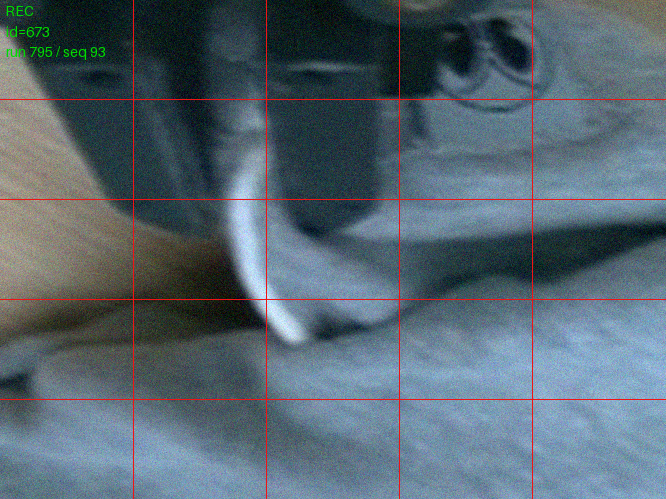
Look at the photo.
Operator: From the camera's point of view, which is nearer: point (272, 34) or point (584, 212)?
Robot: Point (272, 34)
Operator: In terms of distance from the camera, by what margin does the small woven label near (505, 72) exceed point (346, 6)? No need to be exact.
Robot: 3 cm
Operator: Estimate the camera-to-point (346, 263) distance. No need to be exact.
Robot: 11 cm
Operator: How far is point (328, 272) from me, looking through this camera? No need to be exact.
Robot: 11 cm
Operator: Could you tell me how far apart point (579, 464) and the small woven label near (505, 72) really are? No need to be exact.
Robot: 4 cm
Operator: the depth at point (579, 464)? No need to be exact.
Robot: 11 cm
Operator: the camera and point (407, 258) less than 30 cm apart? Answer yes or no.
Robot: Yes
